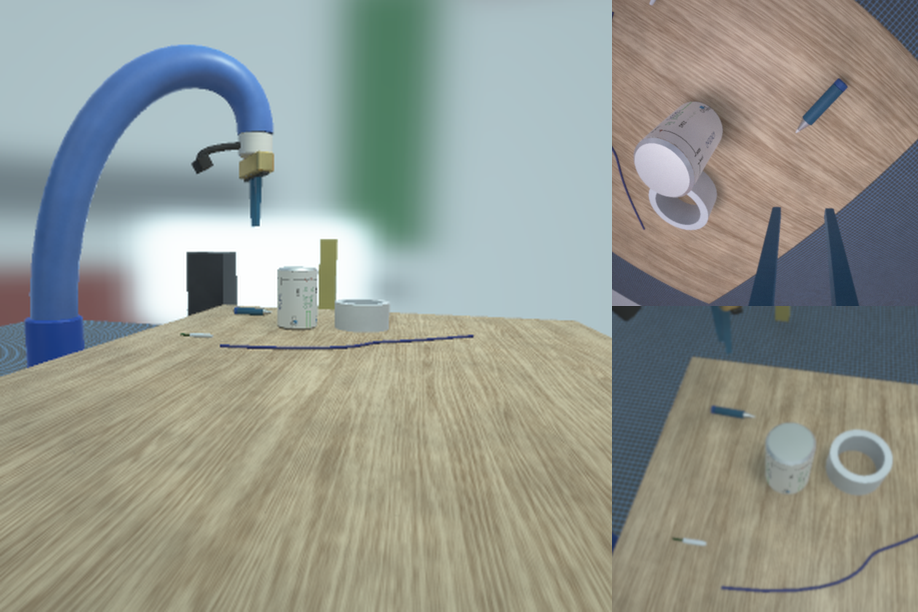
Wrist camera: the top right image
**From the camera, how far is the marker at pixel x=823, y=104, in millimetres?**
roughly 274 millimetres

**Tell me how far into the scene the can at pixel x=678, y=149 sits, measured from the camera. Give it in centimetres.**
roughly 22.4 centimetres

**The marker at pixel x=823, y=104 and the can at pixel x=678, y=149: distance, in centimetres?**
roughly 16.7 centimetres

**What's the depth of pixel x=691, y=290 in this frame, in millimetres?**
roughly 612 millimetres

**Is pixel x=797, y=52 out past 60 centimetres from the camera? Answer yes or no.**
no

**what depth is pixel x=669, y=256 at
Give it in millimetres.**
roughly 524 millimetres

